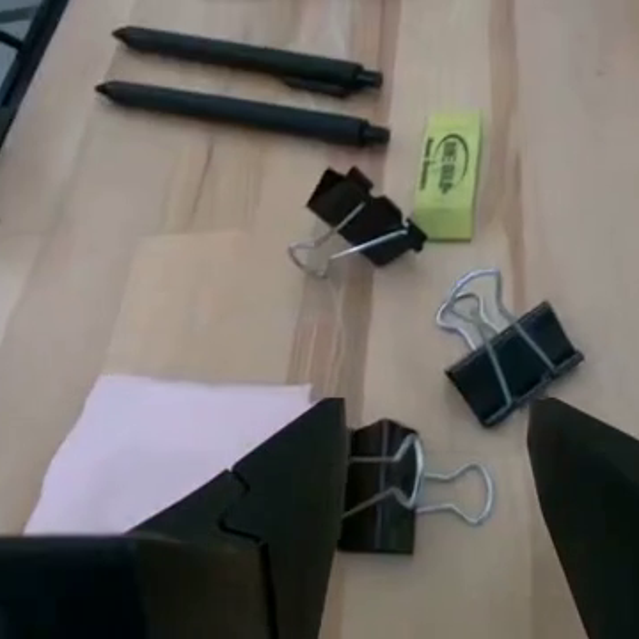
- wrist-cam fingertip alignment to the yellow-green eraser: right: 1.2 cm, then up: 4.1 cm
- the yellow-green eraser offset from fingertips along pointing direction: 11.1 cm
